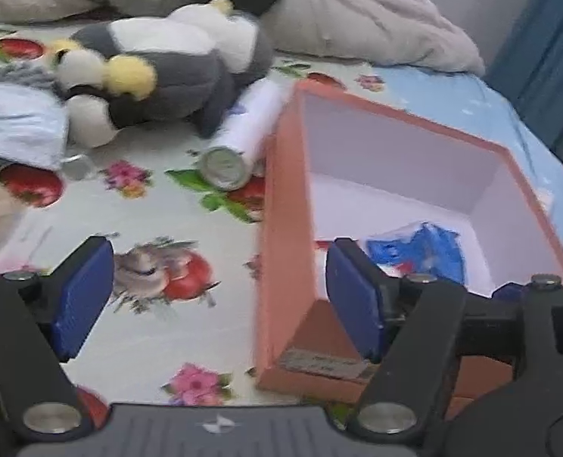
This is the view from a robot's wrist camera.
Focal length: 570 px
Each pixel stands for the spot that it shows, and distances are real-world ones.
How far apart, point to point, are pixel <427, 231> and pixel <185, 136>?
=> around 30.5 centimetres
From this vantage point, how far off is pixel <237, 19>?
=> around 72.3 centimetres
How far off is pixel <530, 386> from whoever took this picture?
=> around 6.8 centimetres
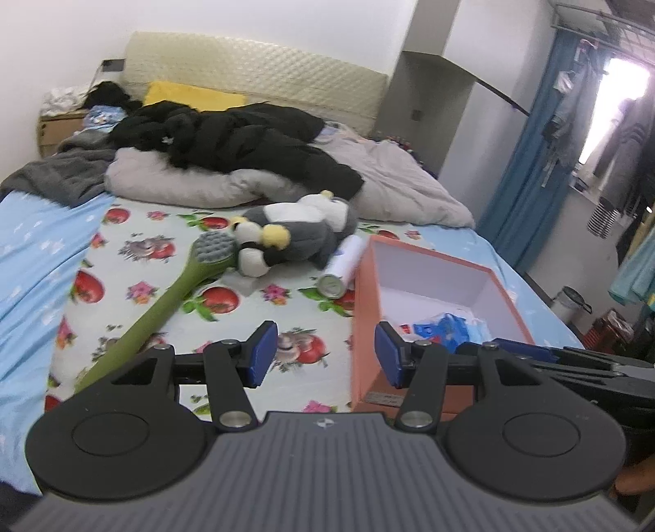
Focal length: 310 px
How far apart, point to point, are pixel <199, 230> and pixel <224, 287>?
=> around 19.0 centimetres
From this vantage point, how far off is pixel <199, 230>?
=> around 65.1 centimetres
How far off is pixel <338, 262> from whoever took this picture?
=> around 61.9 centimetres
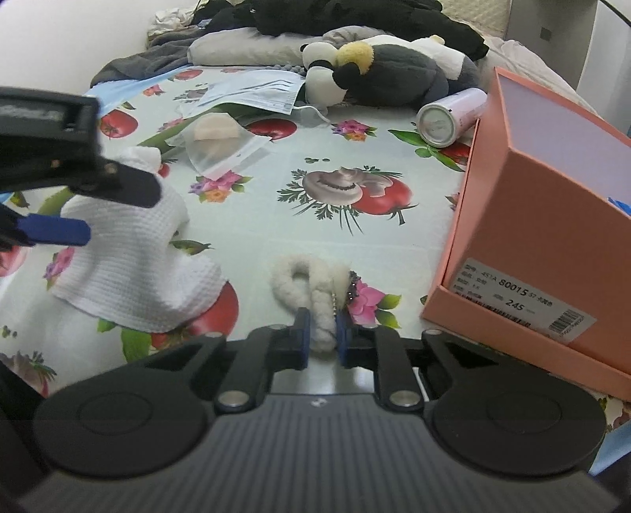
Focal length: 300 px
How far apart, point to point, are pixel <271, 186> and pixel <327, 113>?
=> around 18.0 centimetres
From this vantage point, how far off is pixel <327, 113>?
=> around 37.9 centimetres
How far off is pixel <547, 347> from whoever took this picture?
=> around 12.9 centimetres
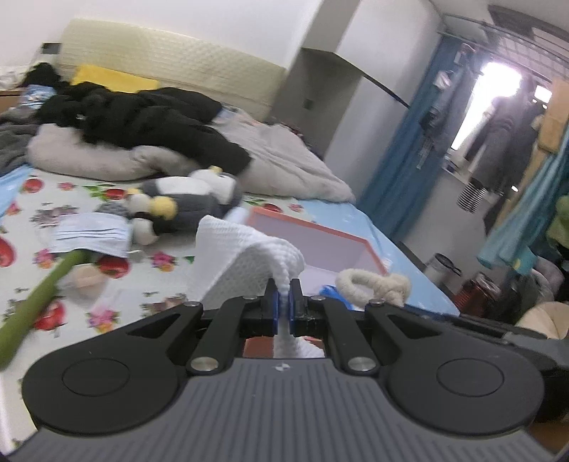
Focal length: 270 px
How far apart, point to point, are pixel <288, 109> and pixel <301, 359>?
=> around 238.6 centimetres
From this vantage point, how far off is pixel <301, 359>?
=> around 6.1 centimetres
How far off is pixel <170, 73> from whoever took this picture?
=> around 156.9 centimetres
